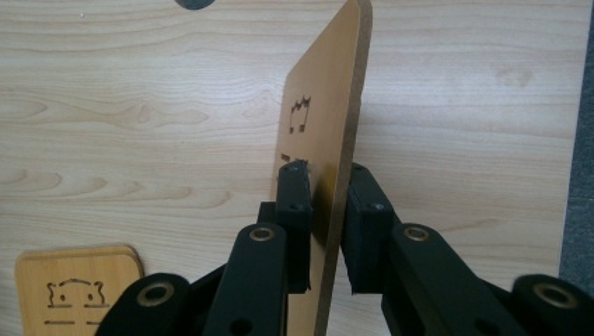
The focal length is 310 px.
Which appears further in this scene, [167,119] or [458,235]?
[167,119]

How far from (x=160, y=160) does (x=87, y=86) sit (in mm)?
96

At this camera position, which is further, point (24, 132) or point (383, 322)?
point (24, 132)

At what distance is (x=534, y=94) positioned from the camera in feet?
0.580

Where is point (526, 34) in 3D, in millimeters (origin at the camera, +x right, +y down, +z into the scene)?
(134, -79, 176)

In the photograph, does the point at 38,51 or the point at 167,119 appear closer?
the point at 167,119

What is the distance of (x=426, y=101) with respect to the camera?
0.192m

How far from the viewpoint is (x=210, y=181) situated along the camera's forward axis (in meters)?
0.232

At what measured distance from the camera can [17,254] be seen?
0.290 m

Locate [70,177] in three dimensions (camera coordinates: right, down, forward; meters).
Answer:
(-0.199, 0.007, 0.267)

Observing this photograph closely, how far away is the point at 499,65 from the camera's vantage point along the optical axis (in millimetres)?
180

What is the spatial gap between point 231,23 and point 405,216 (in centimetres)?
18.3

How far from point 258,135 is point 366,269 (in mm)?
159

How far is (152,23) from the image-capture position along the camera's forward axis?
0.781ft

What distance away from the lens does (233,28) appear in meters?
0.221

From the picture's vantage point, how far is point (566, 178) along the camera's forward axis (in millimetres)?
175

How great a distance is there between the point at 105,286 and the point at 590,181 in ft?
1.151

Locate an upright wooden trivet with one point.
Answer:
[329, 98]
